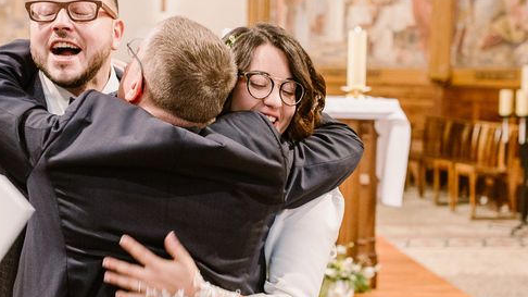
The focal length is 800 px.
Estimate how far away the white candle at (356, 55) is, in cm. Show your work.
Endpoints: (359, 26), (355, 93)
Physical size ≈ 41.0 cm
Size in pixels = √((359 - 355)² + (93 - 26)²) = 67 px
Distance = focal length · physical size / size in pixels = 800 · 41.0 / 67 = 489.6 cm
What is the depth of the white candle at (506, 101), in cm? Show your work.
Endpoints: (506, 88), (506, 117)
Physical size ≈ 28.7 cm
Size in pixels = 117 - 88 = 29 px
Distance = focal length · physical size / size in pixels = 800 · 28.7 / 29 = 791.7 cm
